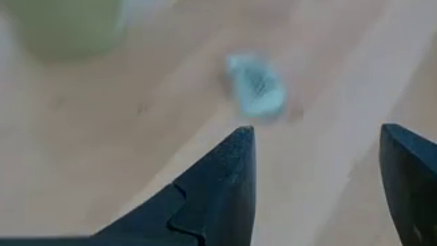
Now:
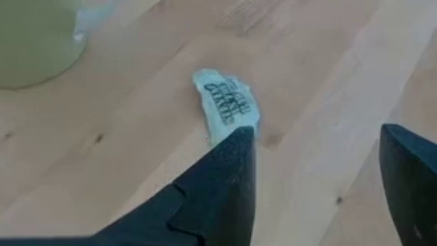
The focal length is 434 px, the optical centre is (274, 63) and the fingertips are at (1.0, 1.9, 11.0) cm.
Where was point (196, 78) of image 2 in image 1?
[228, 60]
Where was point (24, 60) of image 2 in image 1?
[77, 35]
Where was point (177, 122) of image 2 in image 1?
[209, 98]
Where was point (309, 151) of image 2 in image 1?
[325, 129]
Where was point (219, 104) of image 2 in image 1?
[249, 83]
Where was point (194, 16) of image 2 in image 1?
[223, 6]
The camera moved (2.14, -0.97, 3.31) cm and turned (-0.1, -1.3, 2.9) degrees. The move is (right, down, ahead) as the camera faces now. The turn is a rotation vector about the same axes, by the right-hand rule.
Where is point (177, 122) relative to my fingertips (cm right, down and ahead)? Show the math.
In image 1: (209, 98)
Lens distortion: small
With the camera's turn undone = (209, 98) rotated by (0.1, 1.3, -2.9) degrees = (221, 100)
Parallax in x = 221 − 177 = 44 px
Pixels from centre = 221 − 274 = -53 px
Depth = (focal length × move right − pixels from centre × move ahead) / parallax = (434 × 2.14 − (-53) × 3.31) / 44 = (928.76 − (-175.43)) / 44 = 1104.19 / 44 = 25.1 cm
Right of the camera = (x − centre x) × depth / focal length = (177 − 274) × 25.1 / 434 = -5.6 cm
Down from the camera = (y − centre y) × depth / focal length = (122 − 63) × 25.1 / 434 = 3.4 cm
Offset = (right, down, depth) − fingertips = (-5.6, 3.4, 25.1) − (1.0, 1.9, 11.0) = (-6.6, 1.5, 14.1) cm
Between the fingers? no
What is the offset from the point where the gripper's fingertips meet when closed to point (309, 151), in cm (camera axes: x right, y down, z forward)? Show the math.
In image 1: (325, 129)
Lens distortion: small
With the camera's turn undone = (325, 129) rotated by (0.1, 1.3, -2.9) degrees = (338, 126)
Parallax in x = 338 − 309 = 29 px
Pixels from centre = 338 − 274 = 64 px
Depth = (focal length × move right − pixels from centre × move ahead) / parallax = (434 × 2.14 − 64 × 3.31) / 29 = (928.76 − 211.84) / 29 = 716.92 / 29 = 24.7 cm
Right of the camera = (x − centre x) × depth / focal length = (309 − 274) × 24.7 / 434 = 2.0 cm
Down from the camera = (y − centre y) × depth / focal length = (151 − 63) × 24.7 / 434 = 5.0 cm
Offset = (right, down, depth) − fingertips = (2.0, 5.0, 24.7) − (1.0, 1.9, 11.0) = (1.0, 3.1, 13.7) cm
Between the fingers? no
